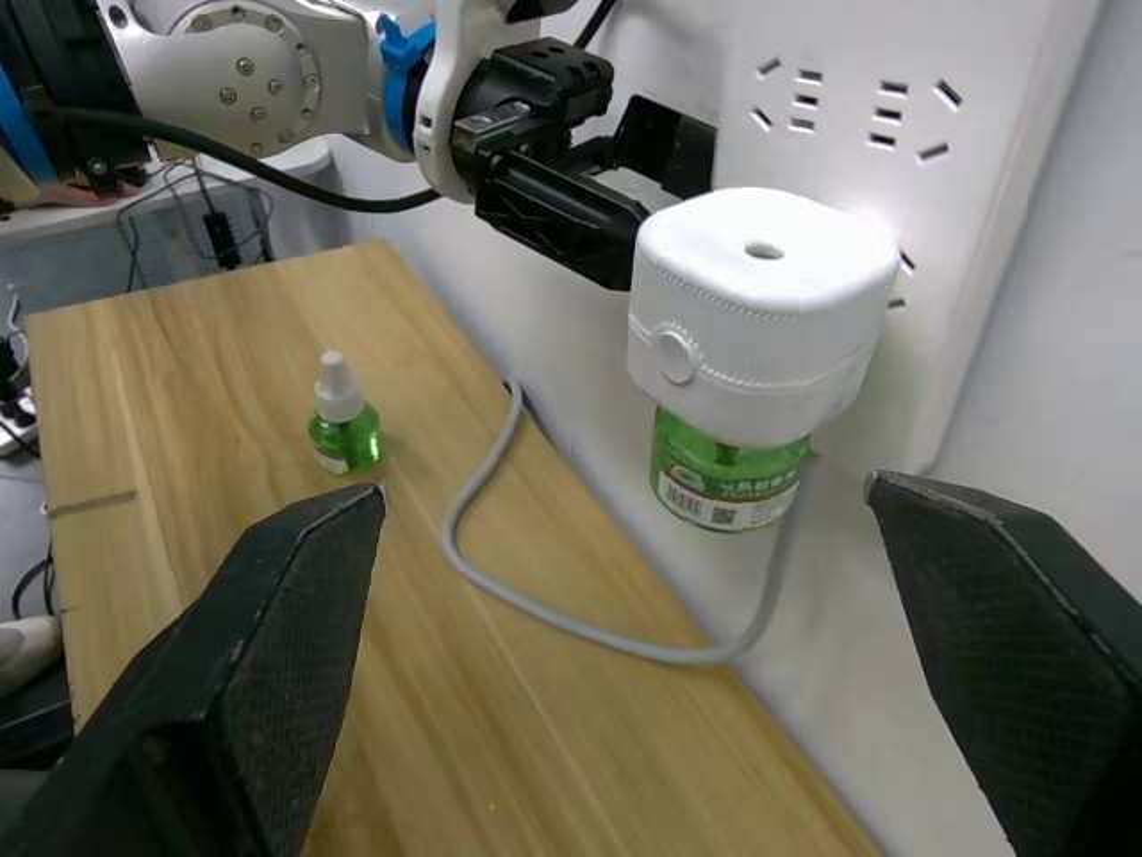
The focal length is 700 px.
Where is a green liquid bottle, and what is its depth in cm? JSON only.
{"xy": [728, 475], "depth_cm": 19.6}
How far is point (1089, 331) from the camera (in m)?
0.165
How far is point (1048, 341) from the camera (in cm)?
17.3
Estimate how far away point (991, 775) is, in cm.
7.6
